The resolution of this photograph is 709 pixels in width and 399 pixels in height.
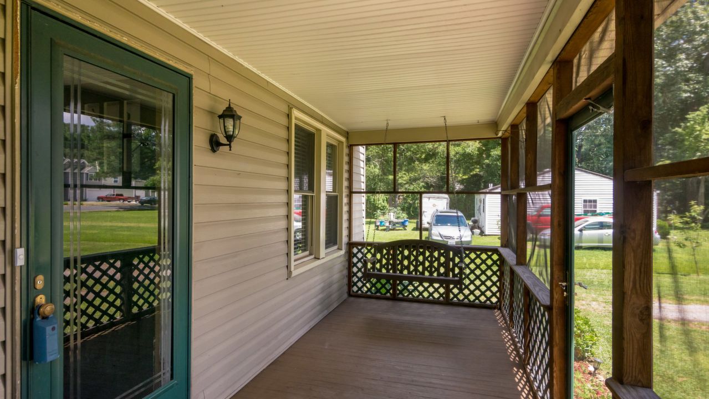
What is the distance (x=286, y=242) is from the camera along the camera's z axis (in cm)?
342

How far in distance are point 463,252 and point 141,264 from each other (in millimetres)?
3517

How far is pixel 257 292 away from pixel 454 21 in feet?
8.30

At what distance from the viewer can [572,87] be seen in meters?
2.13

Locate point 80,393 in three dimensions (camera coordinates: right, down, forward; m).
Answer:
(-1.29, 0.91, 1.59)

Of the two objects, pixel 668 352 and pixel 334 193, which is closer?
pixel 668 352

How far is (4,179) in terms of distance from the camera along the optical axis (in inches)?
51.3

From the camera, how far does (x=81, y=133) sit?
1.57m

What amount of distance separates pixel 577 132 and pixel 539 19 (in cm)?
71

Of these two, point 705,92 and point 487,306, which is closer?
point 705,92

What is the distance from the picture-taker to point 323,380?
2.84 meters

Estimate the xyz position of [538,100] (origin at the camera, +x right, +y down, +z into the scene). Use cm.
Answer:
(162, -87, 297)

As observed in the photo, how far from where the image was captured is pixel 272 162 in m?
3.14

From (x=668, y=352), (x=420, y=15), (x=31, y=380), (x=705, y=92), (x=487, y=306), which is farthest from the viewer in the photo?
(x=487, y=306)

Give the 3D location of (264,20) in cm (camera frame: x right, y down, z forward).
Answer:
(-55, -109, 205)

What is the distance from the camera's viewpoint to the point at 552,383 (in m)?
2.18

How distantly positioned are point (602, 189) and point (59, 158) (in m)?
2.55

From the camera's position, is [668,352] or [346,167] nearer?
[668,352]

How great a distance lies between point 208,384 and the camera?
2.38m

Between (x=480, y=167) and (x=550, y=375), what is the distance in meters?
3.15

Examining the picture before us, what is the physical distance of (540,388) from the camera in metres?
2.53

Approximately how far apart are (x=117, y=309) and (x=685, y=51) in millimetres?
2567

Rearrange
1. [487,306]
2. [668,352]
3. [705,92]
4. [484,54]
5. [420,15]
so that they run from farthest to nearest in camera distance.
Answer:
[487,306]
[484,54]
[420,15]
[668,352]
[705,92]
